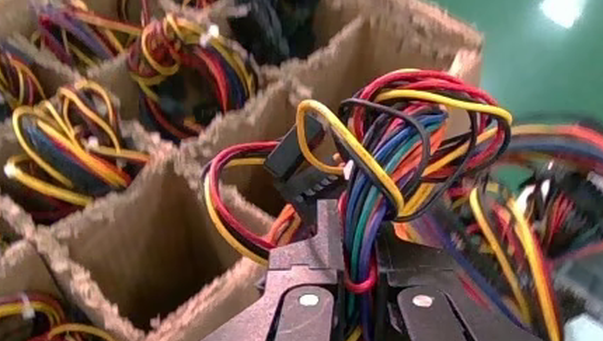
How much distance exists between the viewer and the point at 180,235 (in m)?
0.39

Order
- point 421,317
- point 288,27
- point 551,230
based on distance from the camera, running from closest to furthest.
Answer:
point 421,317 → point 551,230 → point 288,27

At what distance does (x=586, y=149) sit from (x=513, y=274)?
0.11 m

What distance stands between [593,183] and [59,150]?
0.986 ft

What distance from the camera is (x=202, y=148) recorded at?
363 millimetres

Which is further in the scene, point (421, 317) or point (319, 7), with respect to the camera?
point (319, 7)

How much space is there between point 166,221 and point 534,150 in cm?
22.3

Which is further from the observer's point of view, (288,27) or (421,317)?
(288,27)

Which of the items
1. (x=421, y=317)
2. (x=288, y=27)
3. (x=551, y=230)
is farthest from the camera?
(x=288, y=27)

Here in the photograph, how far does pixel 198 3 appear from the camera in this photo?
1.483 ft

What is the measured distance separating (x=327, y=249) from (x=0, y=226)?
0.25 m

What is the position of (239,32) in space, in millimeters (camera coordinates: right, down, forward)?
(-39, -86, 394)

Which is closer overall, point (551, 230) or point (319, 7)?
point (551, 230)

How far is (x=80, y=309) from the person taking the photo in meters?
0.32

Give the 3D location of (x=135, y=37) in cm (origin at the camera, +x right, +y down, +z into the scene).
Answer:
(-11.3, -9.0, 42.7)

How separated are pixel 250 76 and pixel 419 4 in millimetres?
129

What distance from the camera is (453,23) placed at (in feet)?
1.36

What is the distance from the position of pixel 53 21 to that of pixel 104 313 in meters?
0.21

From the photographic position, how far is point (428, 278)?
0.12 meters

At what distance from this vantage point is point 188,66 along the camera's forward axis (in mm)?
410

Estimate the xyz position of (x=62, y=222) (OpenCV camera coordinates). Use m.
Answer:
(-0.125, 0.027, 0.320)

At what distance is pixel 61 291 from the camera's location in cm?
33.4

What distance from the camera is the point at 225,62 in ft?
1.22
